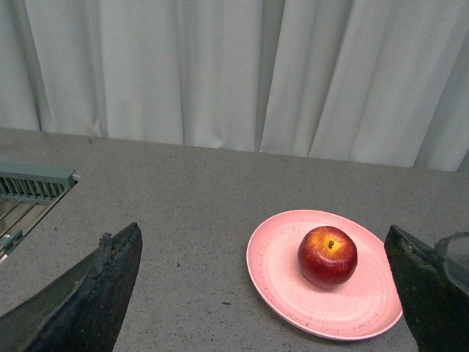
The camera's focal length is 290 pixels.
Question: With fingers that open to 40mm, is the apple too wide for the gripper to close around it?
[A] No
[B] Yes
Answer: [B]

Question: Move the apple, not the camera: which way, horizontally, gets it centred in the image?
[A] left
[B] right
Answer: [A]

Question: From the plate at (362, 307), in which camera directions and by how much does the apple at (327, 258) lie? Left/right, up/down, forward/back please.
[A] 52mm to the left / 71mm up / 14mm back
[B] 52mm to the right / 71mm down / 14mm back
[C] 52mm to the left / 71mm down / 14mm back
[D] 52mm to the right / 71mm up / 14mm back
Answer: [A]

